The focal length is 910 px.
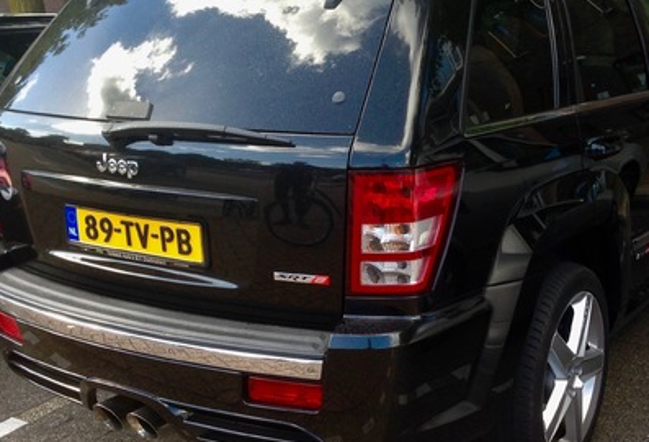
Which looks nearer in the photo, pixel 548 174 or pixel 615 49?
pixel 548 174

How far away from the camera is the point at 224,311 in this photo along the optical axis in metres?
2.76

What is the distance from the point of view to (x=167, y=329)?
9.08ft

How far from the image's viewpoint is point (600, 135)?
337 centimetres

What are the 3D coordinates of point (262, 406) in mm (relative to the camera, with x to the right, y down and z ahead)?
(-175, 525, 2631)

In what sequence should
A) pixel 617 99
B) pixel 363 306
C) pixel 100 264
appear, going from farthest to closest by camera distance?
pixel 617 99, pixel 100 264, pixel 363 306

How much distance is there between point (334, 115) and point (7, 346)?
1.52 metres

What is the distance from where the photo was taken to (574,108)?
3267 millimetres

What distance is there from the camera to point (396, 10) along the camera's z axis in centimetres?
265

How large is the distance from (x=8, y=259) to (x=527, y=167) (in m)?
1.85

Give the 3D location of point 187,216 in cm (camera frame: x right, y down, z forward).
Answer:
(-41, -1, 276)

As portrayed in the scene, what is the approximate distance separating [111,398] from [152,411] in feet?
0.70

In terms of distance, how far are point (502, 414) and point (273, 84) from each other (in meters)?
1.29

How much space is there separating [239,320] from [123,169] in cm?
59

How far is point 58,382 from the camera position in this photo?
10.3ft

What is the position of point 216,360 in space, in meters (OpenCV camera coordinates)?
(-0.30, 0.40, 2.63)

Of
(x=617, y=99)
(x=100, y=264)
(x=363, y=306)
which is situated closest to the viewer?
(x=363, y=306)

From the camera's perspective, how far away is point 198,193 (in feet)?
8.88

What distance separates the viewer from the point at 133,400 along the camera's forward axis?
2894mm

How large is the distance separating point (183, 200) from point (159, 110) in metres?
0.31

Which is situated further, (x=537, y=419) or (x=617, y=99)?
(x=617, y=99)

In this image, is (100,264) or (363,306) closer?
(363,306)

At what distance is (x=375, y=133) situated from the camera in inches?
98.2
